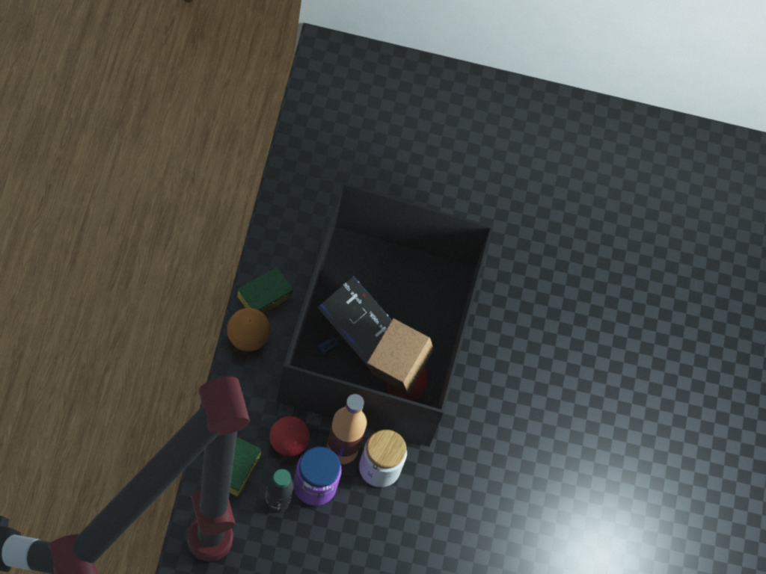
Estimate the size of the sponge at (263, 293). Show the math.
Physical size ~ 9.6 cm
Endpoints: (244, 304), (286, 280)
Apparent size = sqrt((286 - 244)**2 + (304 - 280)**2) = 48 px
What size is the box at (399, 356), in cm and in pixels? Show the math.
Physical size ~ 10.7 cm
Endpoints: (385, 381), (415, 330)
Apparent size = sqrt((415 - 385)**2 + (381 - 330)**2) = 59 px
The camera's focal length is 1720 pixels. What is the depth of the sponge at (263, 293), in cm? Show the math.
Depth = focal length * physical size / apparent size = 1720 * 9.6 / 48 = 344.0 cm
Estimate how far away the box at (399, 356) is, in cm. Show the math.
Depth = focal length * physical size / apparent size = 1720 * 10.7 / 59 = 311.9 cm
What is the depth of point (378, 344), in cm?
314.2
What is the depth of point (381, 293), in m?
3.370
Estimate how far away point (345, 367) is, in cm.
329.1
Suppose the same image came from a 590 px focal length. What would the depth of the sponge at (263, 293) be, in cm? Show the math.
Depth = focal length * physical size / apparent size = 590 * 9.6 / 48 = 118.0 cm
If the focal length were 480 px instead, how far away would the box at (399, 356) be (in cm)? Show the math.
Depth = focal length * physical size / apparent size = 480 * 10.7 / 59 = 87.1 cm
